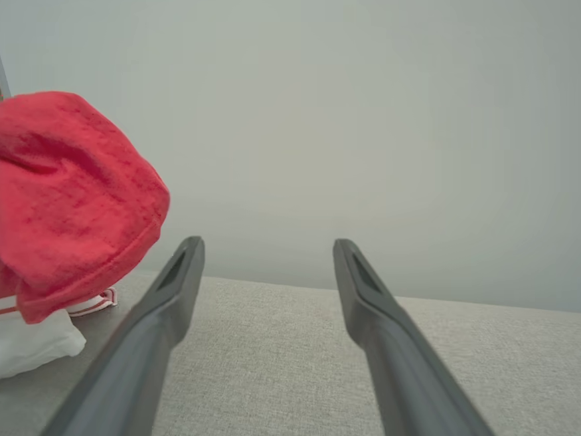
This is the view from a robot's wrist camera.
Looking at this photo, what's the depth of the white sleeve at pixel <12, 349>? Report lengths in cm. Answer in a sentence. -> In camera coordinates, the white sleeve at pixel <12, 349> has a depth of 22.8 cm.
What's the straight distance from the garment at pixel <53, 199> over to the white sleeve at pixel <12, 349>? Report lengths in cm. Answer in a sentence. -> In the real scene, the garment at pixel <53, 199> and the white sleeve at pixel <12, 349> are separated by 14.8 cm, point to point.
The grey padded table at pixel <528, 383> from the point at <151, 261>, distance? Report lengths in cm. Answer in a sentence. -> In the real scene, the grey padded table at pixel <528, 383> and the point at <151, 261> are separated by 64.4 cm, point to point.
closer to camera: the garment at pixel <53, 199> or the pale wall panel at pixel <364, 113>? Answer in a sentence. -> Comparing the garment at pixel <53, 199> with the pale wall panel at pixel <364, 113>, the nearer to the camera is the garment.
